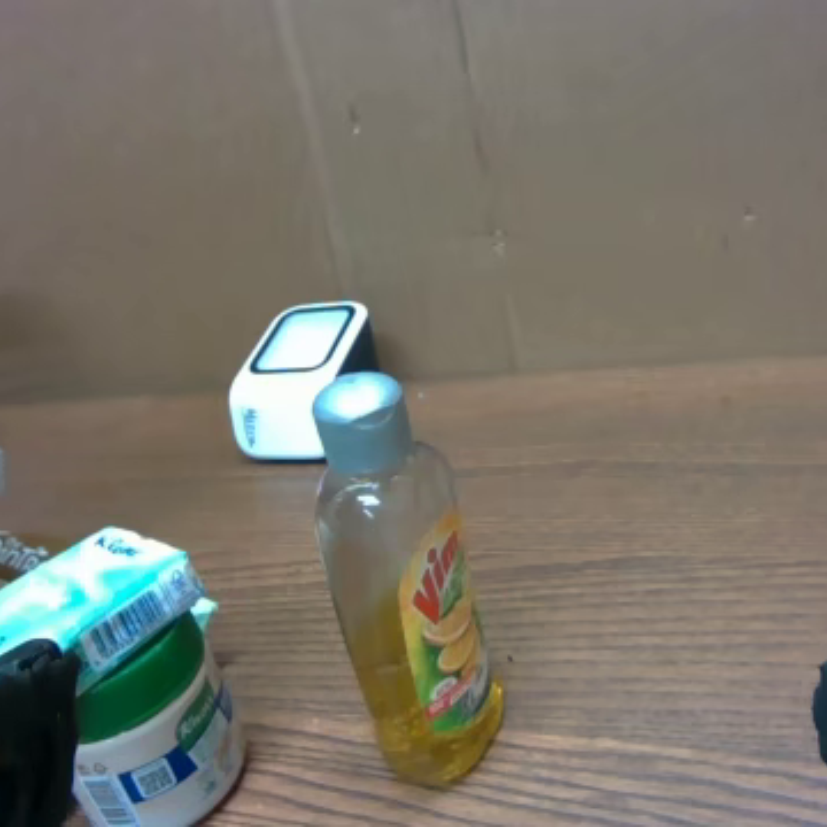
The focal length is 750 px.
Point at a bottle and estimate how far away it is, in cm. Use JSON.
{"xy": [391, 550], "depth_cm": 25.4}
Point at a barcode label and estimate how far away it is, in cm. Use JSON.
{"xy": [95, 789], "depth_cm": 27.5}
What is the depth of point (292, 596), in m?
0.424
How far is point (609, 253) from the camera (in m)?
0.586
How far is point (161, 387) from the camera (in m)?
0.772
